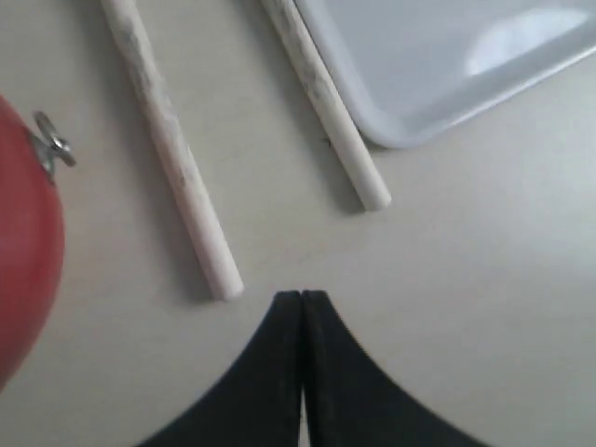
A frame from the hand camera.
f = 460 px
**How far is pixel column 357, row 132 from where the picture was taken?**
Estimated at 23.7 cm.

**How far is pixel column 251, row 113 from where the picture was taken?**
Estimated at 22.1 cm.

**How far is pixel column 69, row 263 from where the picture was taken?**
Estimated at 19.1 cm.

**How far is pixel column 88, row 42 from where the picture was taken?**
Estimated at 20.0 cm.

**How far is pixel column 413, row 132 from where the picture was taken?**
Estimated at 24.7 cm.

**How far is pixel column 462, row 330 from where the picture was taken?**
Estimated at 24.7 cm.

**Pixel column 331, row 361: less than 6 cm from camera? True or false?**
false

